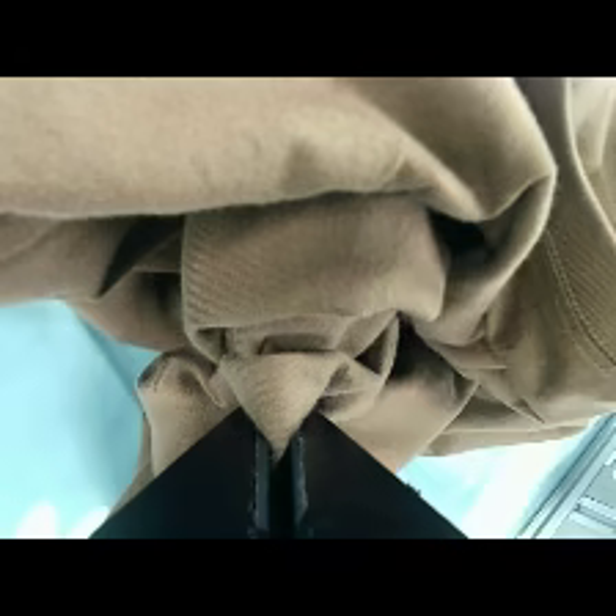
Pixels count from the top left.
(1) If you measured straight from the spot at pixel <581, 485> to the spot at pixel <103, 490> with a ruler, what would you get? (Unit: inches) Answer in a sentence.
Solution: My estimate is 13.0 inches.
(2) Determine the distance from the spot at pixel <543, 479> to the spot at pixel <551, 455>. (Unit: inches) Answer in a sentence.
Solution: I'd say 0.6 inches.
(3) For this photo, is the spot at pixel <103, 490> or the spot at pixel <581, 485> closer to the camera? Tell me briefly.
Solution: Should be the spot at pixel <103, 490>.
